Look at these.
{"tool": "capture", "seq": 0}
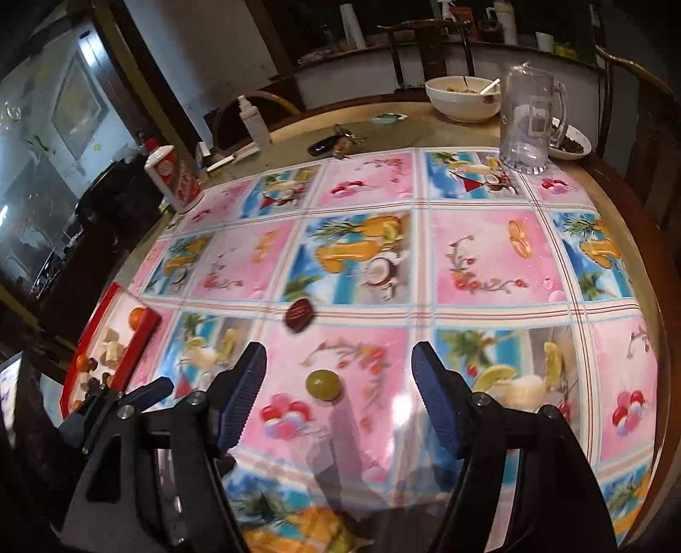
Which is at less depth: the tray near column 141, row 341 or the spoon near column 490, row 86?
tray
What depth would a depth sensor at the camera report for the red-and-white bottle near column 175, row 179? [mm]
430
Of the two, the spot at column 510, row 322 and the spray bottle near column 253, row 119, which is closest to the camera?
spot at column 510, row 322
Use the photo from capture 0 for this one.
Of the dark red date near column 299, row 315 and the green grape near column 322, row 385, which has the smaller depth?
green grape
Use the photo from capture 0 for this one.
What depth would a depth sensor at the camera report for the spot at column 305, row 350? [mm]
221
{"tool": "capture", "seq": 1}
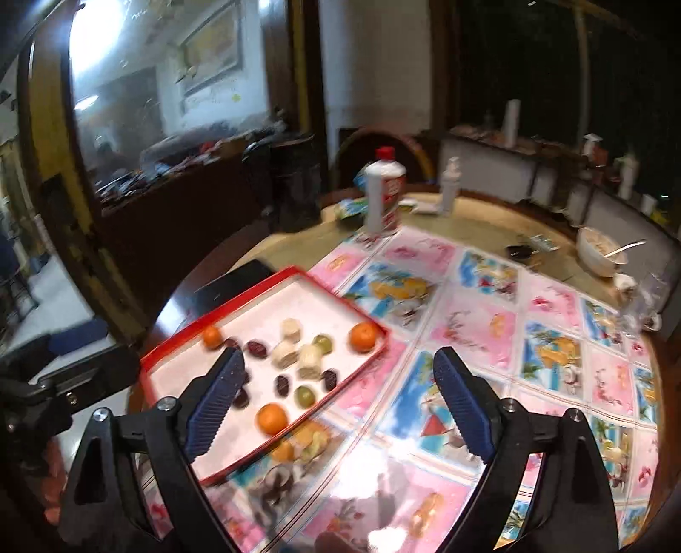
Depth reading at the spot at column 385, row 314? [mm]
382
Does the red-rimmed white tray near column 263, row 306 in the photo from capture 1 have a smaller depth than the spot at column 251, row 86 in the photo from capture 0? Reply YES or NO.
YES
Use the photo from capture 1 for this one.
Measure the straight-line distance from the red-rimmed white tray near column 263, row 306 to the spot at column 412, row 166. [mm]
1489
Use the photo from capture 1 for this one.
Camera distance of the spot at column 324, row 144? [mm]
1674
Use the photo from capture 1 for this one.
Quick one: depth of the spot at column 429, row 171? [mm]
1480
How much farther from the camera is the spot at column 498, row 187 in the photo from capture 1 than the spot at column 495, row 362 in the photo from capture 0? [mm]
1076
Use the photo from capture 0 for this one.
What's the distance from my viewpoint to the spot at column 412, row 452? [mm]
147
